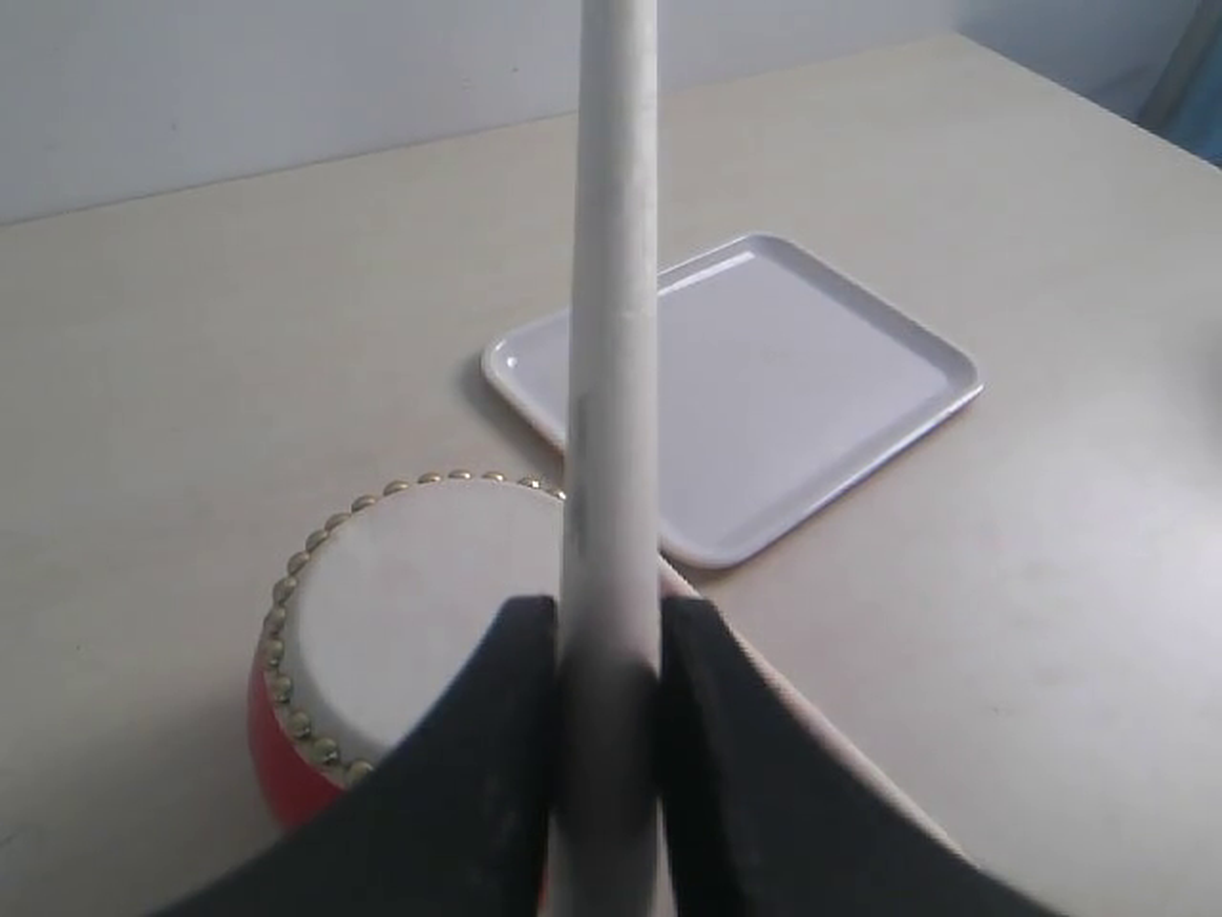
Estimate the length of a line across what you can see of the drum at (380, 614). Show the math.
Real span ≈ 11.6 cm
Edge pixels: (250, 740), (521, 479)
Apparent span = sqrt((521 - 250)^2 + (740 - 479)^2) = 376 px
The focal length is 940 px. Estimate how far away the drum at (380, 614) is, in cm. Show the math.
Depth = focal length * real span / apparent span = 940 * 11.6 / 376 = 29.0 cm
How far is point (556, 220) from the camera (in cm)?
64.9
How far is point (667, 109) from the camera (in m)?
0.796
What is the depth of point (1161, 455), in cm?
54.6
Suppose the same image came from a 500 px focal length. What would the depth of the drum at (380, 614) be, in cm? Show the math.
Depth = focal length * real span / apparent span = 500 * 11.6 / 376 = 15.4 cm
